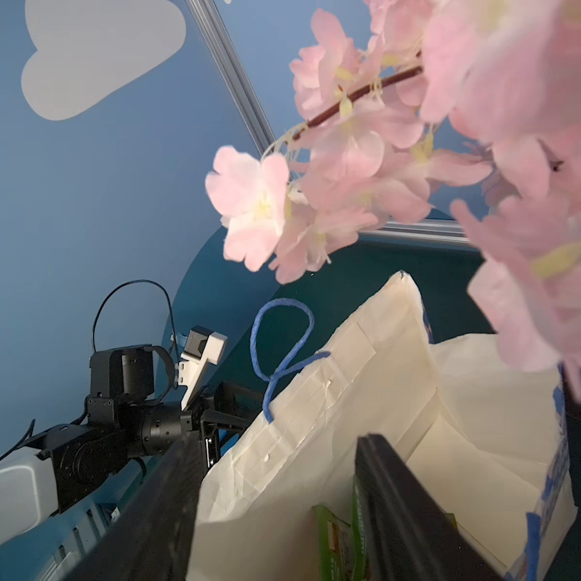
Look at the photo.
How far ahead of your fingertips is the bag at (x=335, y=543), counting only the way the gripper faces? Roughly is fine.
Looks like 5 in.
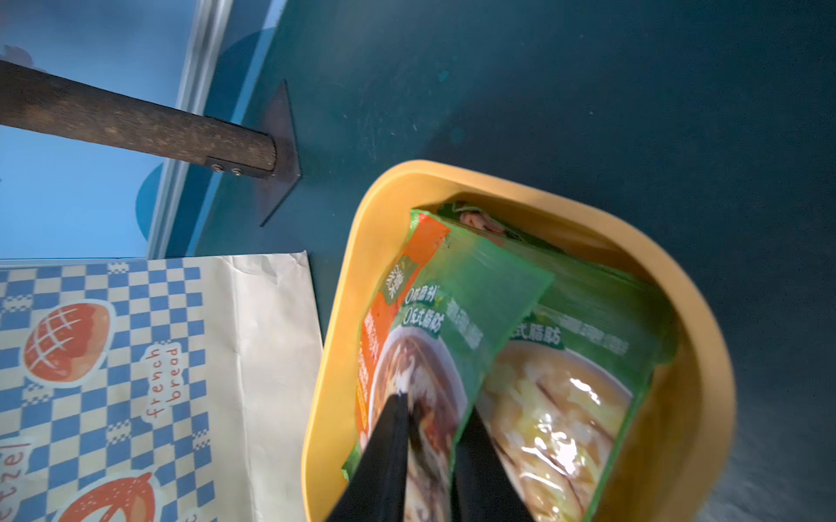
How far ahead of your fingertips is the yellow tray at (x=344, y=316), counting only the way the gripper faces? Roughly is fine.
Looks like 3 in.
